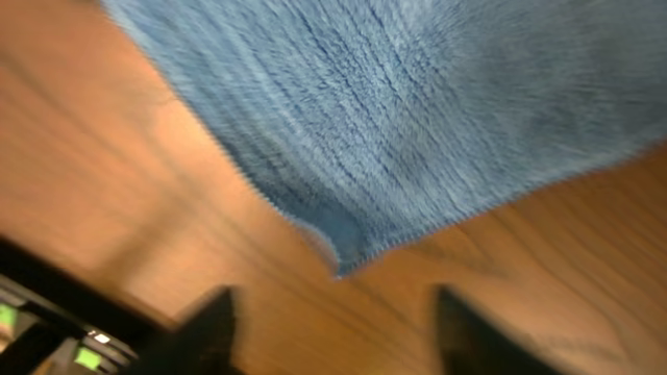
the blue cloth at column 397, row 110 distance along gripper axis (centimetres):
6.1
claw alignment to the blue cloth (centimetres; use signs: + is right and down):
+2.6, -4.3
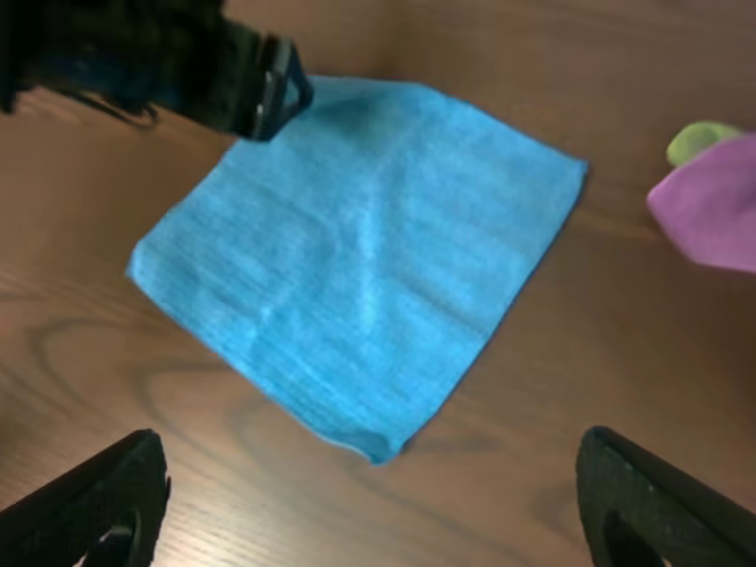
the blue cloth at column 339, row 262 distance along gripper axis (centimetres):
32.3
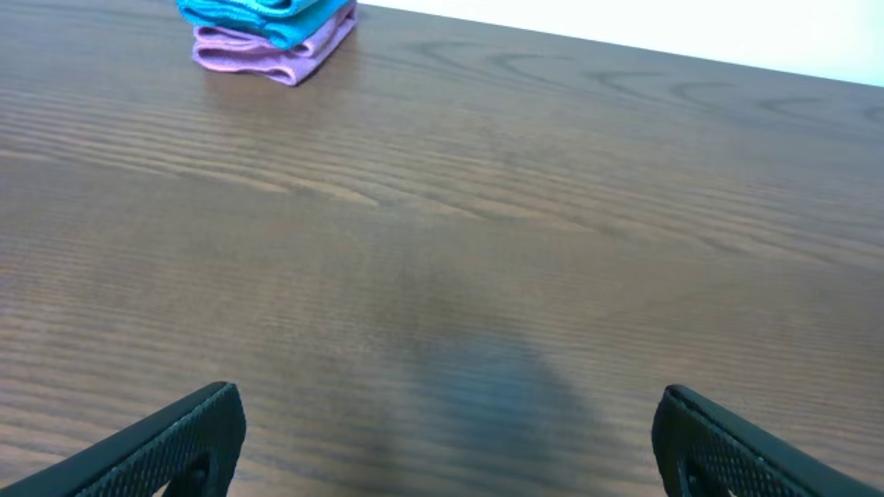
the blue cloth at column 286, row 32 distance along gripper axis (centimetres):
34.6
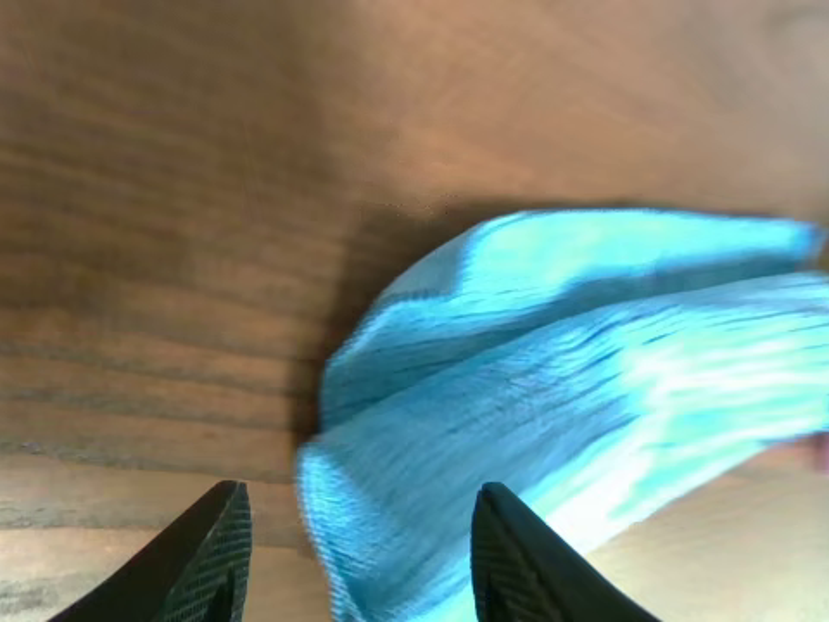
the blue cloth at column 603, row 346 distance along gripper axis (centimetres):
10.1
